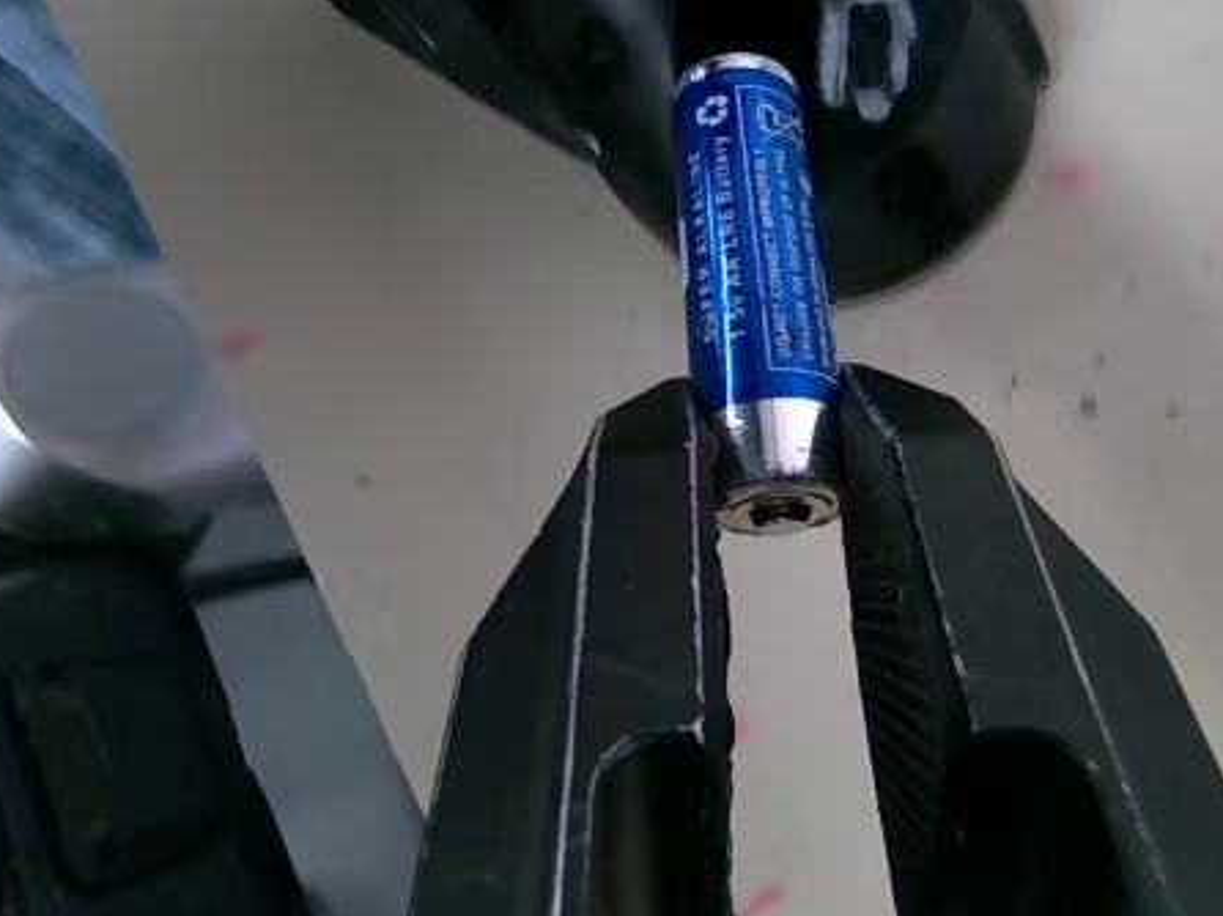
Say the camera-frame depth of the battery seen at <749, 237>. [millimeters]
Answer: 107 mm
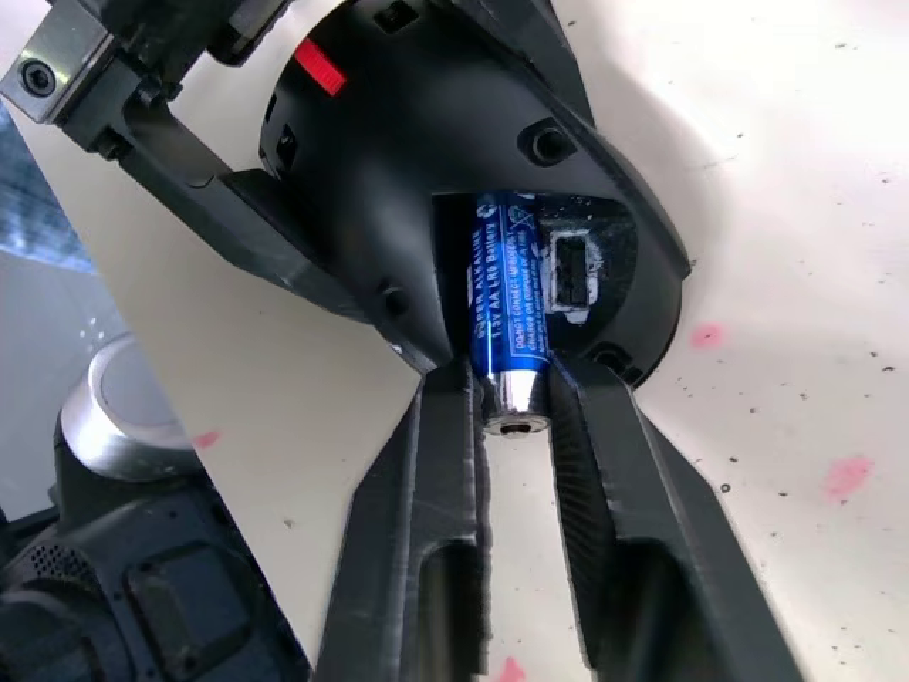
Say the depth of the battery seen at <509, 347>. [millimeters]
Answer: 98 mm
